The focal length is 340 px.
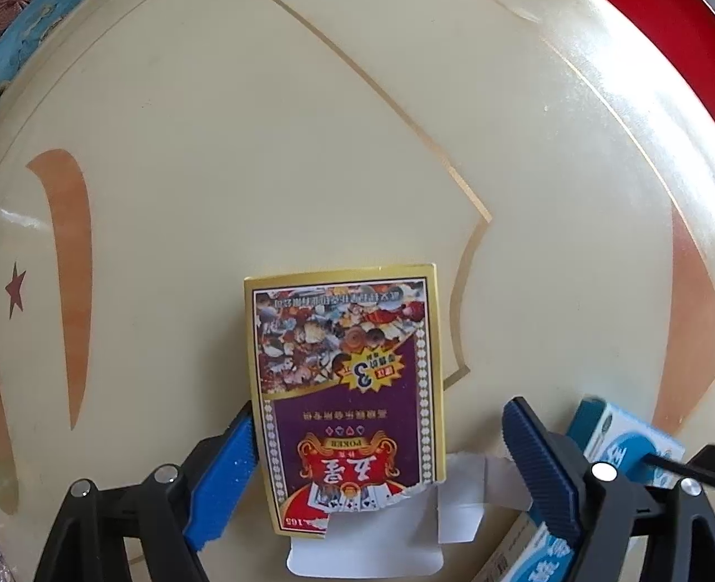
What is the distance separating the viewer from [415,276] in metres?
0.10

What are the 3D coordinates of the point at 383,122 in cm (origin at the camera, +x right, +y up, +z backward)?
(0.9, 6.9, -12.8)

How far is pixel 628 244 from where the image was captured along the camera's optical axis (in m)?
0.11

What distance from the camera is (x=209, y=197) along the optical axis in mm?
132

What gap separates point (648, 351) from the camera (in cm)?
10.8

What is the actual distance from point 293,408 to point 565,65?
0.20m

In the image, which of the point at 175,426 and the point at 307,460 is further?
the point at 175,426

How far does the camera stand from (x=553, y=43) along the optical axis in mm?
127

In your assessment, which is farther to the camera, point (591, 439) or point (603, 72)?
point (603, 72)

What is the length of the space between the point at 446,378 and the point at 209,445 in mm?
83

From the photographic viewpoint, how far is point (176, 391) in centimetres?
12.5

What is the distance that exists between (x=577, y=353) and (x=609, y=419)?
3.0 centimetres

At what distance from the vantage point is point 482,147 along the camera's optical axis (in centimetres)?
12.4

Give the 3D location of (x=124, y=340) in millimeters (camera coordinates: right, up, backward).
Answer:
(-109, -20, -130)

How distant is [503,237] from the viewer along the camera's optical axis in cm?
11.9

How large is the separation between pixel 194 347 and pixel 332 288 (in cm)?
6.8

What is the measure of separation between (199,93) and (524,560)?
250 mm

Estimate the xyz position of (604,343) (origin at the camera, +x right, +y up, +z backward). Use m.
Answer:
(0.100, -0.020, -0.111)

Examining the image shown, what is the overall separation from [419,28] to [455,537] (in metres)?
0.23

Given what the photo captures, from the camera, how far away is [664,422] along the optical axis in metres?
0.10
